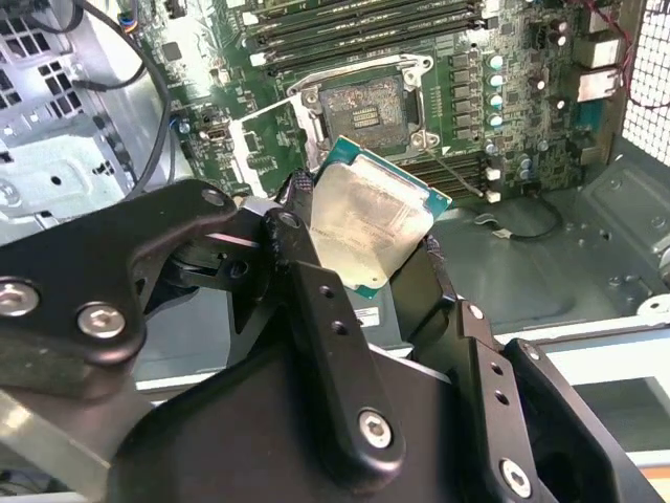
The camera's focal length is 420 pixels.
Find the depth of the thin locking lever seen at (469, 186). Reply in plain English.
From the lens, the thin locking lever seen at (469, 186) is about 13.0 in away.

What's the distance to the spot at pixel (309, 244) from the camera position? Reply in plain English.
Looking through the camera, the spot at pixel (309, 244) is about 4.2 in away.

Please estimate how far the cpu cover seen at (364, 115) lies from the thin locking lever seen at (469, 186). Reply in plain English.
The 3D distance between the cpu cover seen at (364, 115) and the thin locking lever seen at (469, 186) comes to 4.0 in.

What's the distance from my viewpoint to the cpu cover seen at (364, 115)? Reply in plain English.
The range from the camera to the cpu cover seen at (364, 115) is 11.8 in.

How far does the spot at pixel (639, 97) lie from the point of view of this shot? Reply in plain English.
The distance between the lens and the spot at pixel (639, 97) is 9.7 in.

Check: the spot at pixel (536, 24) nearer than 7.7 in to camera?
No

Find which of the spot at pixel (317, 182) and the spot at pixel (242, 315) lies farther from the camera. Reply in plain English.
In terms of distance to the camera, between the spot at pixel (317, 182) and the spot at pixel (242, 315) the larger belongs to the spot at pixel (317, 182).

